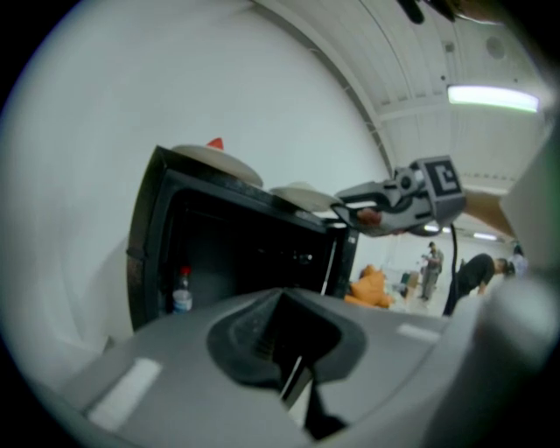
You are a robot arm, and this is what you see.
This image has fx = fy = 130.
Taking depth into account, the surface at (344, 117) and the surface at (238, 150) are 122 cm apart.
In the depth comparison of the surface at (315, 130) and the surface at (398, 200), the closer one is the surface at (398, 200).
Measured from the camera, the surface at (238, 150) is 49 cm away.
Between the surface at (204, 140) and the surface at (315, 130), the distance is 71 cm.
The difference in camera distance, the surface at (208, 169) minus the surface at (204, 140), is -27 cm.
